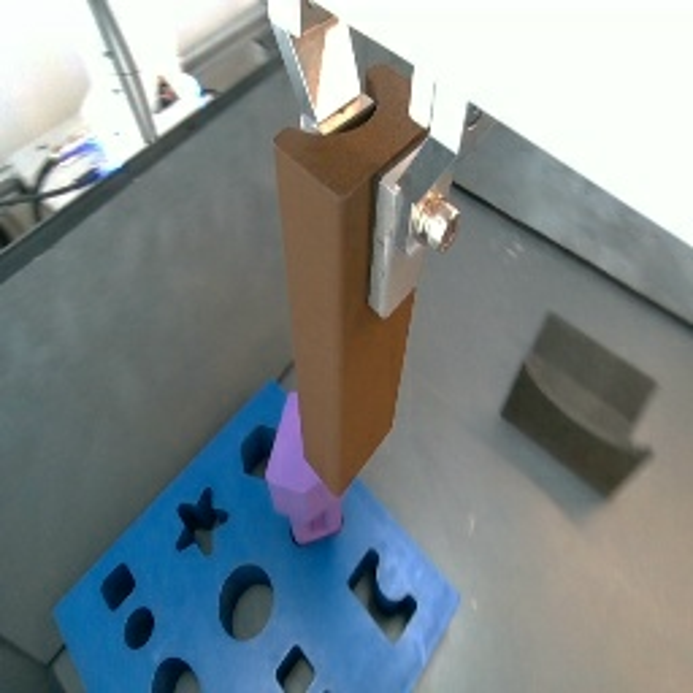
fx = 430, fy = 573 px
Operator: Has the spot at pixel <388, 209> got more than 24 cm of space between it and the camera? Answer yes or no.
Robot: No
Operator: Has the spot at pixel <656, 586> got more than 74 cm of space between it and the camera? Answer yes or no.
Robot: No
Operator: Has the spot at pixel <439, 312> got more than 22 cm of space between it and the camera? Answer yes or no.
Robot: Yes
